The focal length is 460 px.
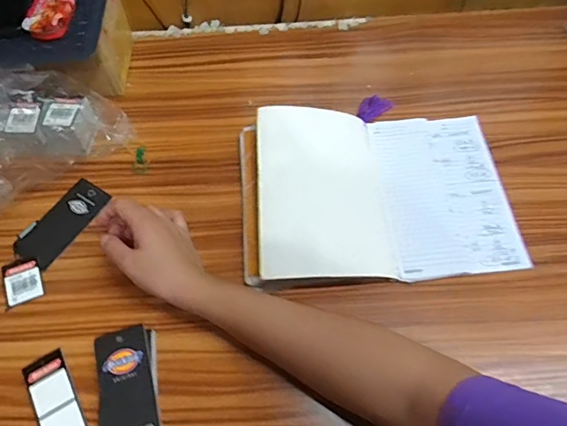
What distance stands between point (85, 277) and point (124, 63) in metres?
0.305

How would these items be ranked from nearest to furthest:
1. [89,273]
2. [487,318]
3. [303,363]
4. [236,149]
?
[303,363] → [487,318] → [89,273] → [236,149]

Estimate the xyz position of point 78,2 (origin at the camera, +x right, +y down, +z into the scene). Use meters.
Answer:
(-0.237, -0.243, 0.530)

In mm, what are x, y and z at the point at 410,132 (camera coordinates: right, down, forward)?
(153, -97, 552)

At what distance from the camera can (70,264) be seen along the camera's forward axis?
50.0 cm

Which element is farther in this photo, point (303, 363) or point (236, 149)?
point (236, 149)

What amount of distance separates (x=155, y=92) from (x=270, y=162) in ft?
0.754

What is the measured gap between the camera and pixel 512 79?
60.3cm

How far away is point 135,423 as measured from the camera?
406mm

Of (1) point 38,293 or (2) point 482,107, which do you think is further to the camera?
(2) point 482,107

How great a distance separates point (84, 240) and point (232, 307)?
210 mm

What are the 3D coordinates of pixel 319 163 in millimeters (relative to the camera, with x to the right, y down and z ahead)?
(40, -55, 510)

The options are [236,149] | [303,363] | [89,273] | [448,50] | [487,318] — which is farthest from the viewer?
[448,50]

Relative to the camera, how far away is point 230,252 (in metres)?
0.492

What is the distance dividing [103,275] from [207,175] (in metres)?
0.161

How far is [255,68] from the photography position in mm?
626

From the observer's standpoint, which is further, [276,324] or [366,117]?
[366,117]

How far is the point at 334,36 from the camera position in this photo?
2.124 feet

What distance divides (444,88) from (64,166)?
48.9cm

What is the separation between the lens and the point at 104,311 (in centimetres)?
47.1

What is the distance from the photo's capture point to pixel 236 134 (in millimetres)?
574

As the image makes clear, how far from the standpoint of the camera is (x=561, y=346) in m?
0.431

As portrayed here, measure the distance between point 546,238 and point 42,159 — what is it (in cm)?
58.0
